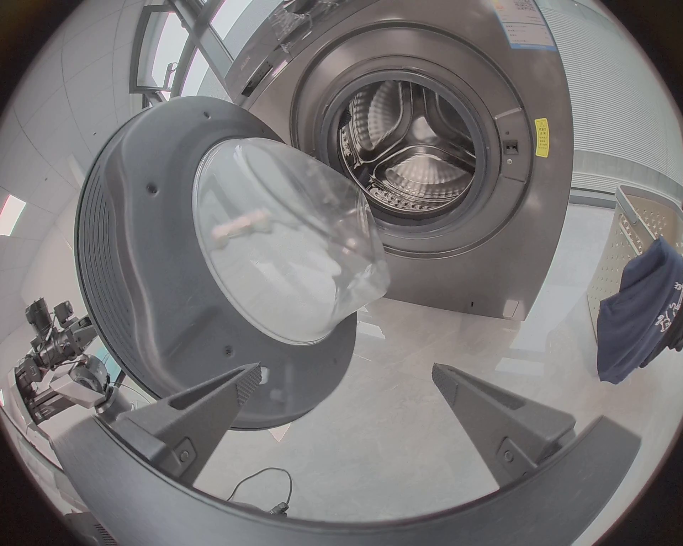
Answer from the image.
Q1. 20 cm — is pixel (322, 107) closer than that to the camera?
A1. No

Q2. What's nearer the camera in this picture, pixel (384, 341) or pixel (360, 403)?
A2. Pixel (360, 403)

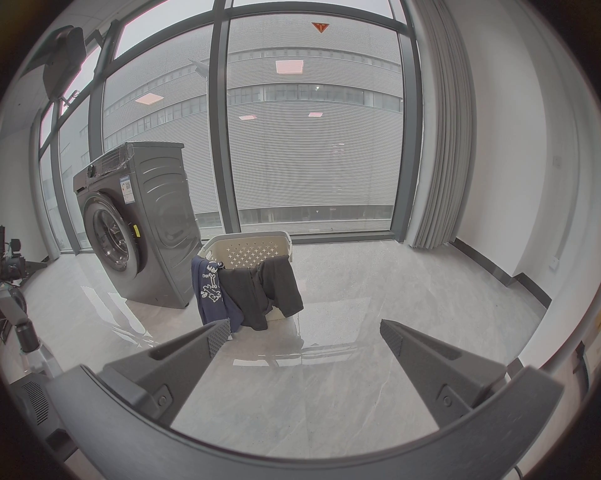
Q3. 60 cm — is the basket near (247, 251) closer than that to the camera?
A3. No

Q4. What's nearer the camera in this picture, pixel (314, 171) or pixel (208, 306)?
A4. Pixel (208, 306)

